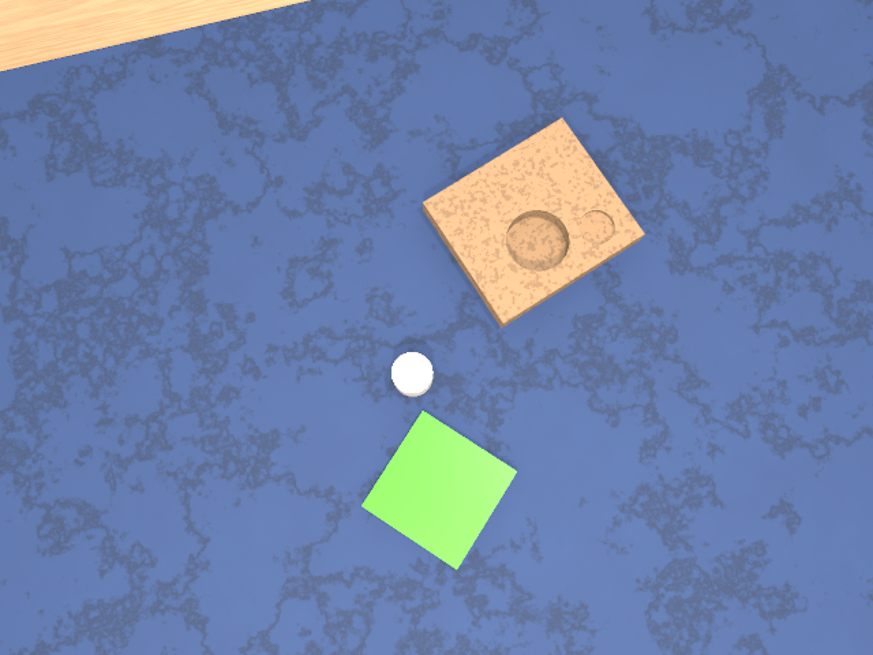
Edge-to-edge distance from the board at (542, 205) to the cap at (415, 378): 6.0 centimetres
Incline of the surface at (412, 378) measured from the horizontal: 0 degrees
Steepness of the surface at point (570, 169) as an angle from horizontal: 0 degrees
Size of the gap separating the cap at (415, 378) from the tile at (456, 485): 1.2 centimetres
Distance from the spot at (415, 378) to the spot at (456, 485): 8.1 centimetres
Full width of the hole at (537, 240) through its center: 4.6 centimetres
